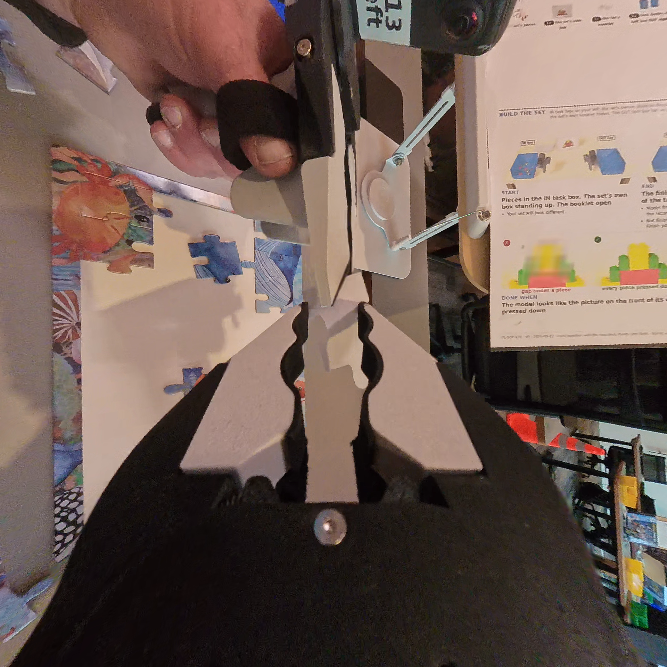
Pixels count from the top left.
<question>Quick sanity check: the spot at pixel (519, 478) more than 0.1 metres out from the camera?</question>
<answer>no</answer>
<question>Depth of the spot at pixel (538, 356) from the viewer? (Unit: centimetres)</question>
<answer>Close to 113.7 centimetres.</answer>
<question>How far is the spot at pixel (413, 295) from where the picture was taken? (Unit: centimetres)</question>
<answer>49.6 centimetres from the camera.</answer>
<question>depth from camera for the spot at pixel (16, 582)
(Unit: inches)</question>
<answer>Roughly 7.3 inches from the viewpoint.</answer>
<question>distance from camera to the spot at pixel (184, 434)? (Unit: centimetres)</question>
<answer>Estimated at 6.9 centimetres.</answer>
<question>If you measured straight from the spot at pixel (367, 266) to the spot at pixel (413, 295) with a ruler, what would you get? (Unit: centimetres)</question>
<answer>12.5 centimetres</answer>
